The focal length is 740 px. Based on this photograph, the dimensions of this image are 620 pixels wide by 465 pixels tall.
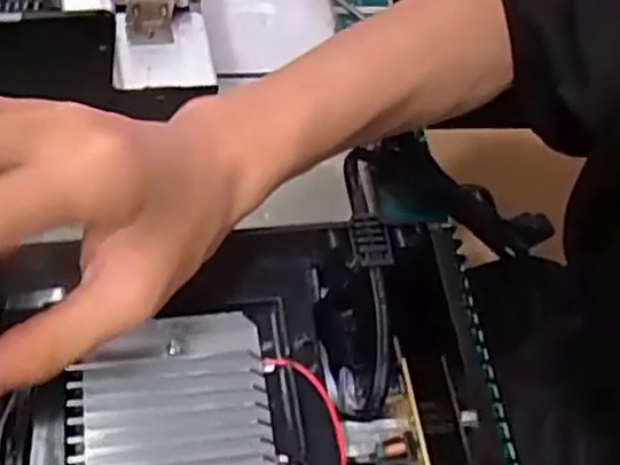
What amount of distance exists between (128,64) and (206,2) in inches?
5.37

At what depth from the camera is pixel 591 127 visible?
0.35 meters

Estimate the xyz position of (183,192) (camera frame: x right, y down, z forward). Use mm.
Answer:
(-41, -13, 235)

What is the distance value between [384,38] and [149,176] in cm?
16.5

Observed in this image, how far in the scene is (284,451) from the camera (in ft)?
0.98

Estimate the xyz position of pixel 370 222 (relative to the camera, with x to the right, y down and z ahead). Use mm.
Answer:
(22, -5, 301)

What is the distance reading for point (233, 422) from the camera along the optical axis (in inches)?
11.59

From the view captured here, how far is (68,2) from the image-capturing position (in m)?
0.30

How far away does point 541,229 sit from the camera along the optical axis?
21.97 inches

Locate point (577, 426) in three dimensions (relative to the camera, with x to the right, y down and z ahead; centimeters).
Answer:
(13.3, 9.5, 42.7)

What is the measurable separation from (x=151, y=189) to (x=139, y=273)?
27 millimetres

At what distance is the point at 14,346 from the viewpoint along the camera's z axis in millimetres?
217

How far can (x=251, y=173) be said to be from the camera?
10.50 inches

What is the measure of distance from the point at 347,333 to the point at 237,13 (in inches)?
8.99

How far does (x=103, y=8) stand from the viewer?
0.983 ft

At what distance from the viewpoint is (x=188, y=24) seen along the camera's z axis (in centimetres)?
38.5

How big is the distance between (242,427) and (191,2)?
231 millimetres
